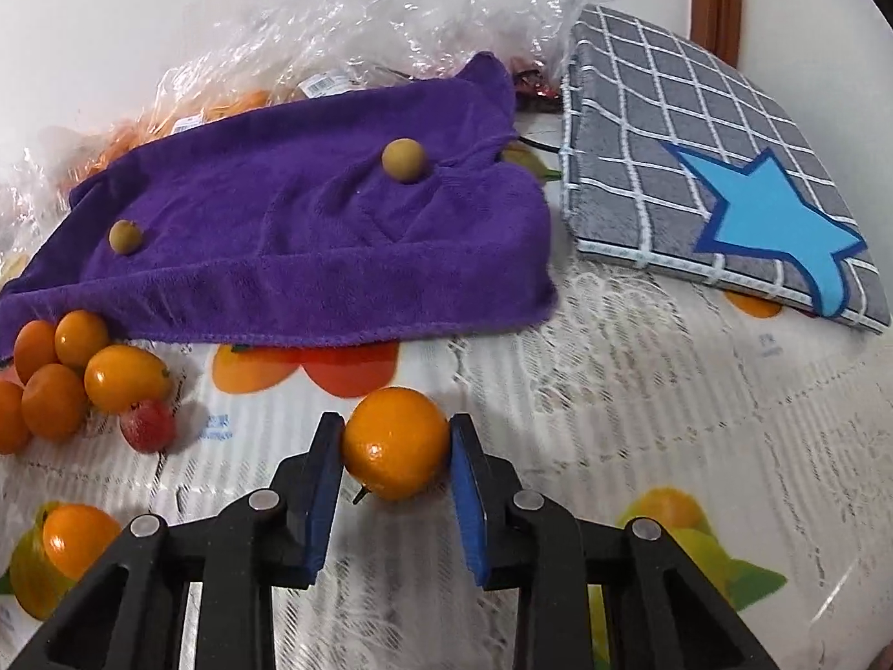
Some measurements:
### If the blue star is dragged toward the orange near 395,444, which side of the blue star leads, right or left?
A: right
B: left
B

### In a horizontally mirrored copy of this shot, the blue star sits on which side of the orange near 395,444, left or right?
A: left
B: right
A

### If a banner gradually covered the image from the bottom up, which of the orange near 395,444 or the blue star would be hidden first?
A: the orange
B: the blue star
A

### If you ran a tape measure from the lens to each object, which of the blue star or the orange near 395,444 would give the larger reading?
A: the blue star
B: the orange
A

